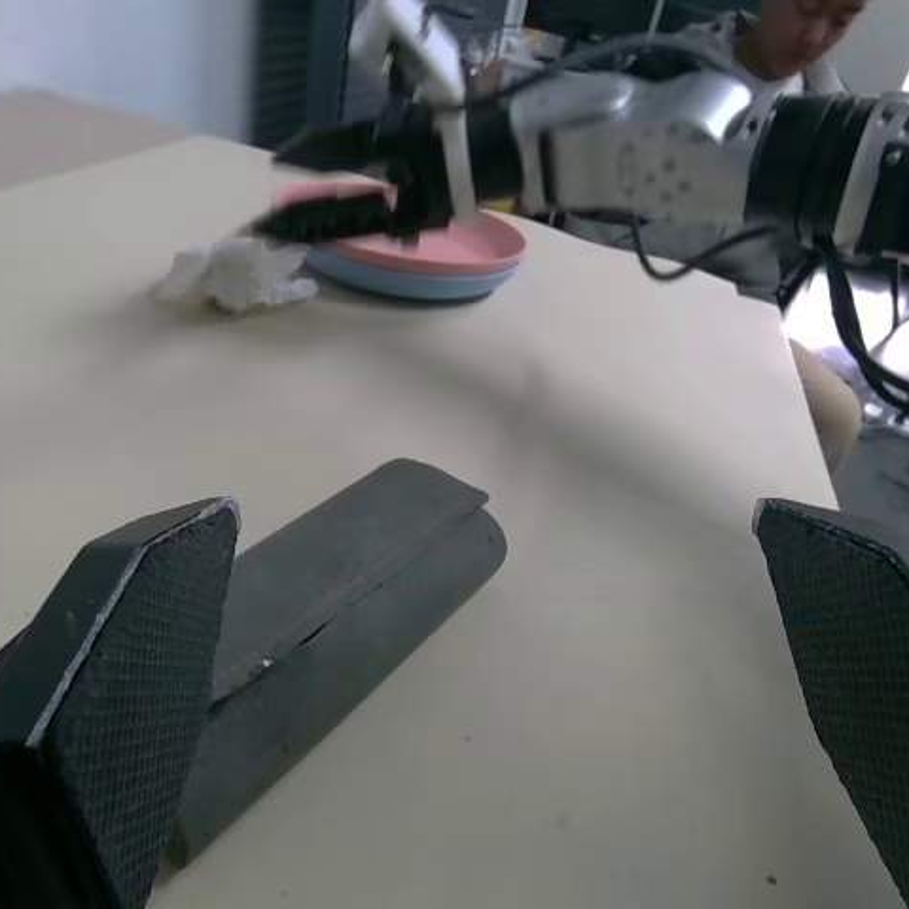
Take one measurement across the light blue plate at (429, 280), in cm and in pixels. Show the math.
True size ≈ 13.3 cm
Edges: (314, 269), (496, 287)
Apparent size = √((496 − 314)² + (287 − 269)²) = 183 px
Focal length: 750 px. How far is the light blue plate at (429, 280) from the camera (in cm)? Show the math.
Distance = focal length × true size / apparent size = 750 × 13.3 / 183 = 54.5 cm
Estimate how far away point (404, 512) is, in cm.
26.2
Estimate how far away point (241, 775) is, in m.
0.188
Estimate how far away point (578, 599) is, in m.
0.300
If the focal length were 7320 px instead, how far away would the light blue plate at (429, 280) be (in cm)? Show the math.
Distance = focal length × true size / apparent size = 7320 × 13.3 / 183 = 532.0 cm
